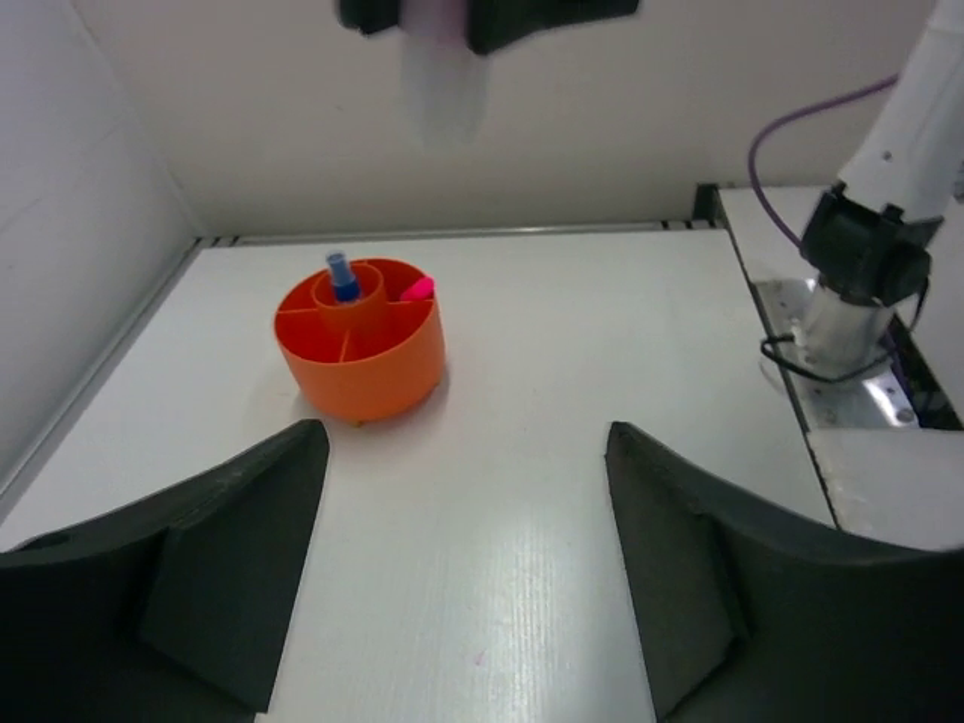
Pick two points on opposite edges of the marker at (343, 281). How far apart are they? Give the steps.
True size ~ 4.3 cm
Edges: (335, 251), (350, 302)
Size in the image = sqrt((350 - 335)**2 + (302 - 251)**2) = 53 px
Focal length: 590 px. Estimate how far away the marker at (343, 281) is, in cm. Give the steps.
Depth = focal length * true size / size in the image = 590 * 4.3 / 53 = 47.9 cm
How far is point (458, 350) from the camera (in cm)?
61.5
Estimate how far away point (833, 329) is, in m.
0.512
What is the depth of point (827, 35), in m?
0.650
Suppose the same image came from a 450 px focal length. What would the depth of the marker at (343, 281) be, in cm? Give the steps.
Depth = focal length * true size / size in the image = 450 * 4.3 / 53 = 36.5 cm
